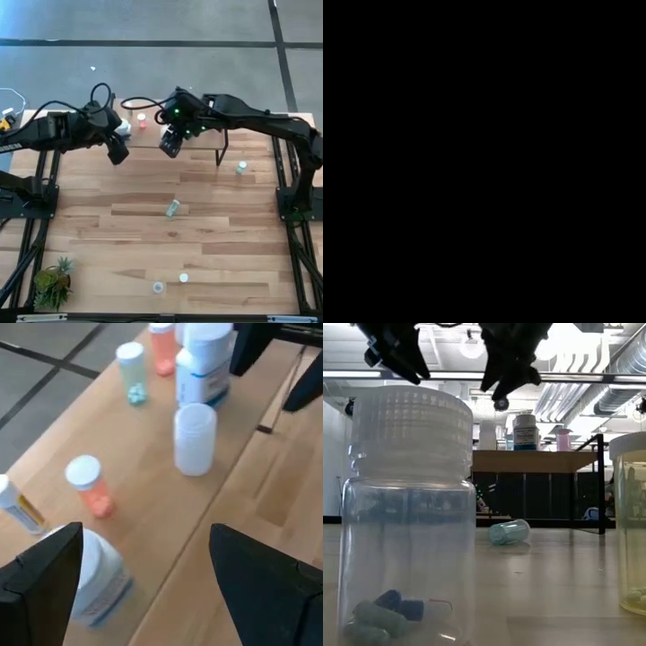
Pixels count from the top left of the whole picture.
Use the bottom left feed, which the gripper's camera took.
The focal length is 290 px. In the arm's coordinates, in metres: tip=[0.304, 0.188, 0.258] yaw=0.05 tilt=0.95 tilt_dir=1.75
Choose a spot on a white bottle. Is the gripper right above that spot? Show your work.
White bottle: at (98, 574)
Where the gripper would land: (177, 632)
Offset right in the image ≈ -0.034 m
Offset up in the image ≈ 0.003 m
Image right, in the arm's axes = (cos(yaw), sin(yaw)) = (cos(0.05), sin(0.05)) = (0.999, 0.050)
Image up, in the arm's axes = (-sin(yaw), cos(yaw)) = (-0.050, 0.999)
Move = offset right × image right + offset up × image up = -0.034 × (0.999, 0.050) + 0.003 × (-0.050, 0.999) = (-0.034, 0.001) m
Target = tip + move = (0.304, 0.188) + (-0.034, 0.001) = (0.270, 0.189) m
Distance to move = √((-0.034)² + 0.001²) = 0.034 m
Lined up (within 0.02 m)? 0.034 ≥ 0.02, so no
